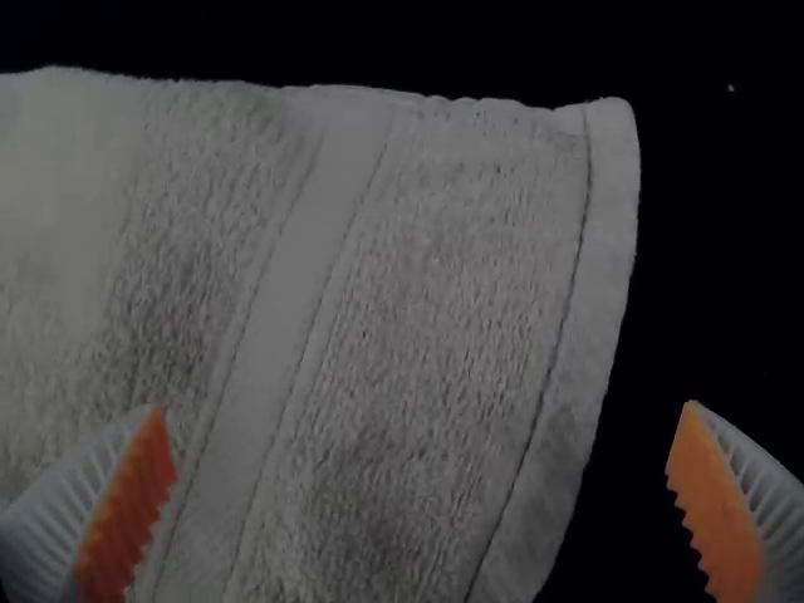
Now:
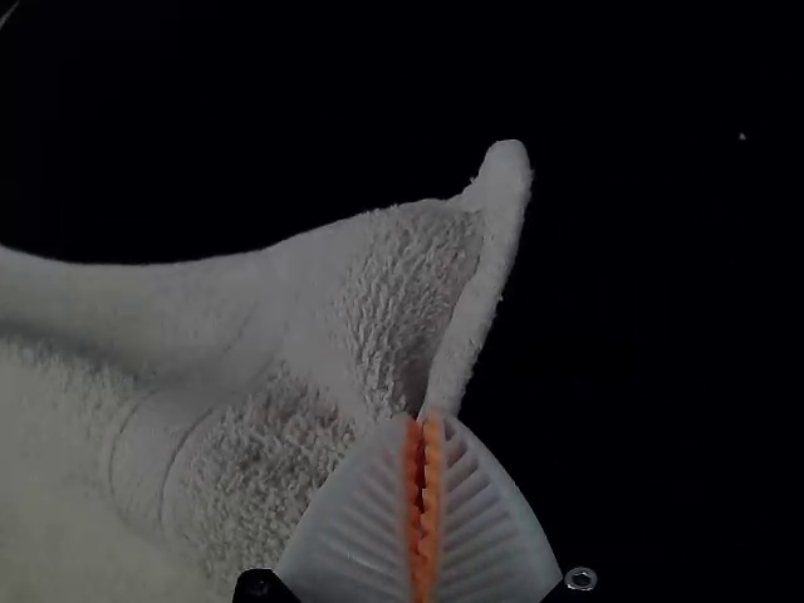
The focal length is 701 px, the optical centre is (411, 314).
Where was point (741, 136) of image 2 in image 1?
[730, 87]
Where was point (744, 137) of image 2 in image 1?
[732, 89]
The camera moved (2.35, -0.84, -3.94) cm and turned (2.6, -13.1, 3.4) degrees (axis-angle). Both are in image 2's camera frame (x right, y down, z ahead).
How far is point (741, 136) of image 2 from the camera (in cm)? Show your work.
Match in image 1: (730, 87)
Lens distortion: too large to triangulate
Estimated depth ≈ 19.1 cm
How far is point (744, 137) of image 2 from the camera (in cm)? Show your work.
Match in image 1: (732, 89)
Lens distortion: too large to triangulate
Estimated depth ≈ 19.0 cm
